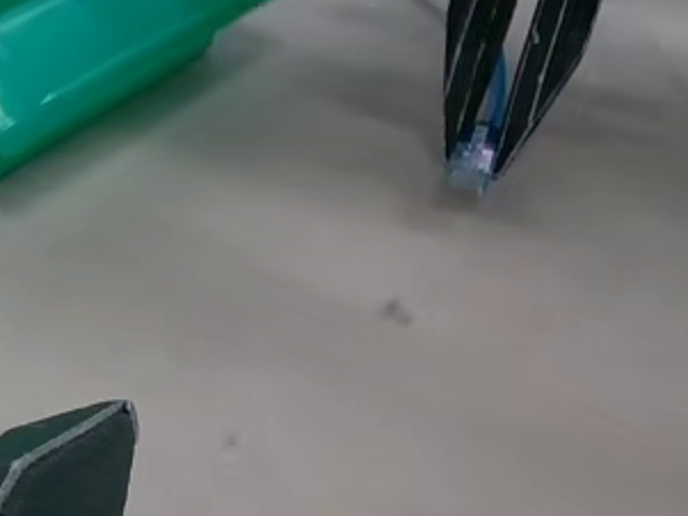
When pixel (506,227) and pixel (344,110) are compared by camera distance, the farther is pixel (344,110).
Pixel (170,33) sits 26.2cm from the camera.
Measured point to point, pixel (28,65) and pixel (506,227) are 12.4cm apart.
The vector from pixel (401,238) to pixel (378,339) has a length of 3.7cm.
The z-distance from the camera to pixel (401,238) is 21.9cm.
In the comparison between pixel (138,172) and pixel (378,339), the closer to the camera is pixel (378,339).
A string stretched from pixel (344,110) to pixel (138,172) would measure 6.4cm.
